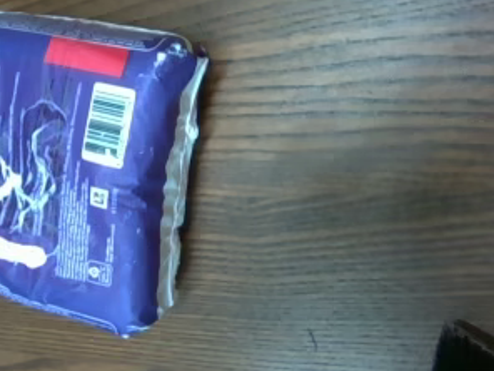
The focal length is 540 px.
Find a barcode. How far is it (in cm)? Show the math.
Location: (109, 121)
Endpoints: (100, 165), (116, 86)
Size in the image = √((116 − 100)² + (165 − 86)²) = 81 px
Real size ≈ 3.3 cm
Distance = focal length × real size / size in the image = 540 × 3.3 / 81 = 22.0 cm
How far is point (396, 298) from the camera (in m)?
0.242
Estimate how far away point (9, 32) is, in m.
0.241
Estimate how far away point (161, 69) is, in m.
0.219
